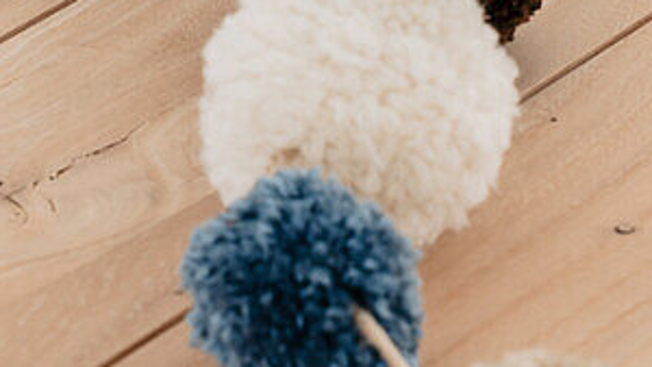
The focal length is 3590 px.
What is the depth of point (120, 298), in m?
0.65
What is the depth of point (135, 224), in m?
0.67
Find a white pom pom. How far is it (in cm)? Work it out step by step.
Pixel: (361, 83)
Opposite edges: (209, 40), (511, 124)
Span in pixels = √((511 - 209)² + (124 - 40)²) = 313 px
True span ≈ 5.7 cm
Depth = focal length · true span / span in pixels = 3590 · 5.7 / 313 = 65.4 cm
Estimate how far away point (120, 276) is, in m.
0.66
